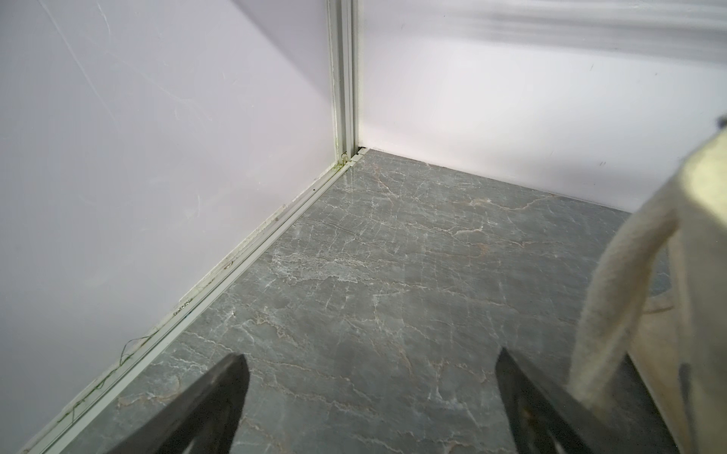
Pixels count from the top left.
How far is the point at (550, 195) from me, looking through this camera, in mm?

approx. 368 mm

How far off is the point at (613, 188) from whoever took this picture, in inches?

approx. 14.2 in

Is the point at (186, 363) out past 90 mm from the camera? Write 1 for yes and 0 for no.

1

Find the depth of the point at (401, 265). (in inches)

approx. 10.8 in

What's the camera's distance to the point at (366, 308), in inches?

approx. 9.3 in

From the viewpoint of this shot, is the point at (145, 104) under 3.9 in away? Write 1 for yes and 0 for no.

0

